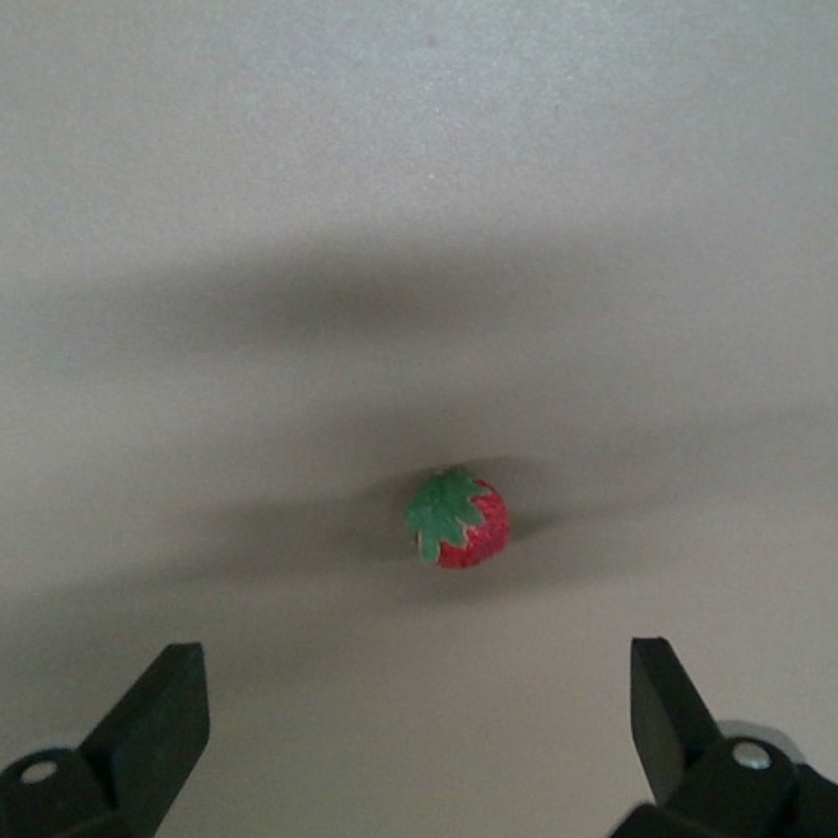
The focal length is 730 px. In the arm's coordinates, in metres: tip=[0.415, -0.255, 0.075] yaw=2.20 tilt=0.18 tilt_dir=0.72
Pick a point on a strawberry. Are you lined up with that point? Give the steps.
Strawberry: at (456, 519)
Going straight down, the gripper lands at: (427, 516)
Error right in the picture ≈ 0.009 m
Error up in the picture ≈ 0.000 m
Picture right, in the arm's axes = (cos(yaw), sin(yaw)) = (cos(2.20), sin(2.20)) = (-0.589, 0.808)
Picture up, in the arm's axes = (-sin(yaw), cos(yaw)) = (-0.808, -0.589)
Move = error right · picture right + error up · picture up = 0.009 · (-0.589, 0.808) + 0.000 · (-0.808, -0.589) = (-0.005, 0.007) m
Goal = tip + move = (0.415, -0.255) + (-0.005, 0.007) = (0.410, -0.248) m
Length of the move = √((-0.005)² + 0.007²) = 0.009 m
Lined up (within 0.02 m)? 0.009 < 0.02, so yes
